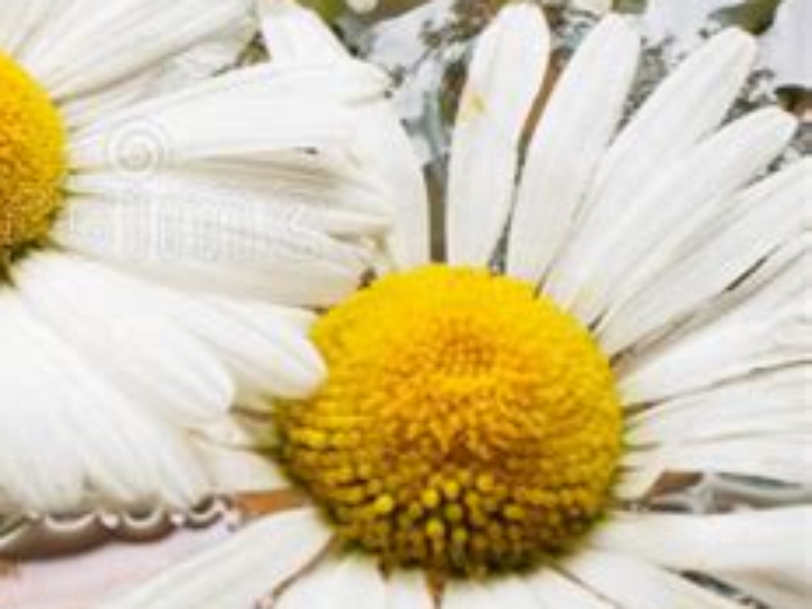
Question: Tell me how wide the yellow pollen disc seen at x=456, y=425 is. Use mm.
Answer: 18 millimetres

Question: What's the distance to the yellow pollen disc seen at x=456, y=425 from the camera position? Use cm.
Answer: 25.3 centimetres

